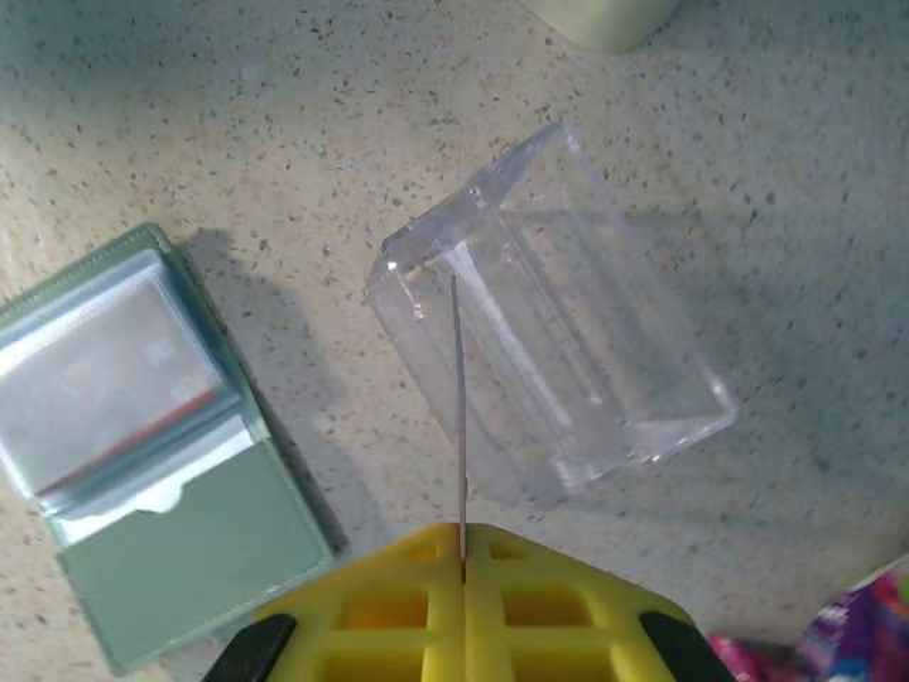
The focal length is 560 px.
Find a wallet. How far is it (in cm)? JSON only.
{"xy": [137, 441], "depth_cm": 22.0}
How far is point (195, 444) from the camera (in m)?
0.224
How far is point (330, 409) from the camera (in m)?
0.229
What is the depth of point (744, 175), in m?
0.222
